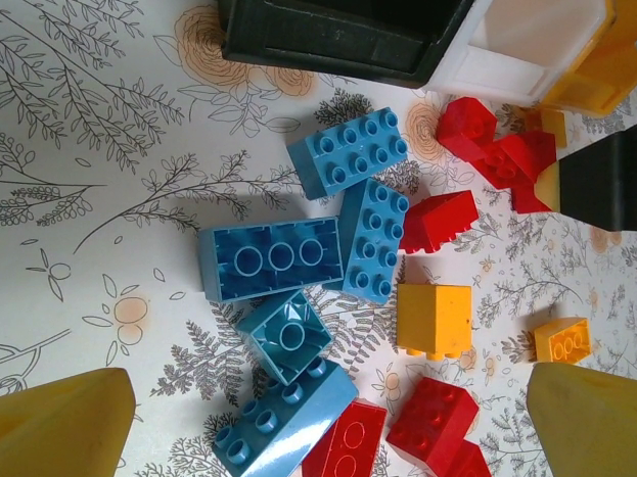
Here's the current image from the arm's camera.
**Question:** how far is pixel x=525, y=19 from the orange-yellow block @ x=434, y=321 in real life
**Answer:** Roughly 23.5 cm.

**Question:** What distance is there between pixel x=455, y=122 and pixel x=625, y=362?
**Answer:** Roughly 35.4 cm.

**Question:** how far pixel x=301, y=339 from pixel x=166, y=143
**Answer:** Roughly 10.8 cm.

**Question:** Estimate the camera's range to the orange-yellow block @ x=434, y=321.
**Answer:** Roughly 22.2 cm.

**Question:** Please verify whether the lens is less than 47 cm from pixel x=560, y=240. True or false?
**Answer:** True.

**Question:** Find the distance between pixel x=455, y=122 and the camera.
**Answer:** Roughly 26.2 cm.

